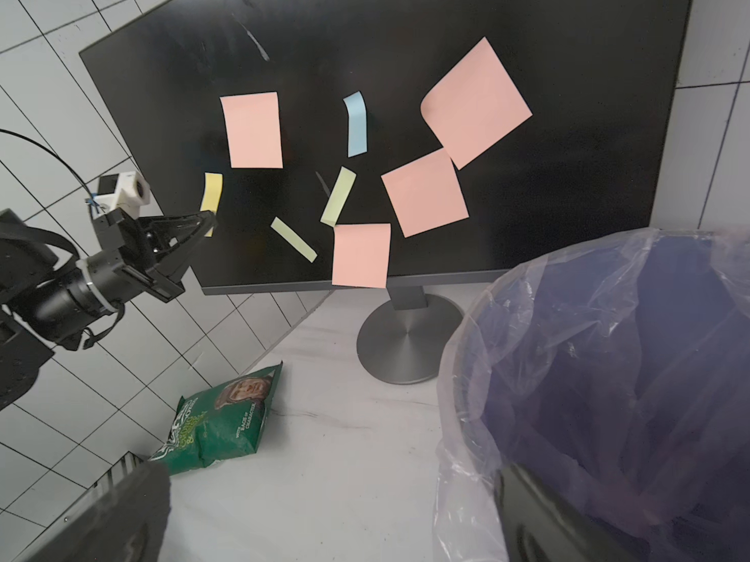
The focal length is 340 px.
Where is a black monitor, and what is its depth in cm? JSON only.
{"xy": [387, 32], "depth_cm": 31.9}
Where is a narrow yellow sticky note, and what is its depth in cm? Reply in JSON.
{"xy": [211, 191], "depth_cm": 50.7}
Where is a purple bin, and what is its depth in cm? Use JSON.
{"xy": [653, 350], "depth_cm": 28.8}
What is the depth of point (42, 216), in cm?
51.9
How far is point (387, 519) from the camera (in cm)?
43.3
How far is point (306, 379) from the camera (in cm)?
66.2
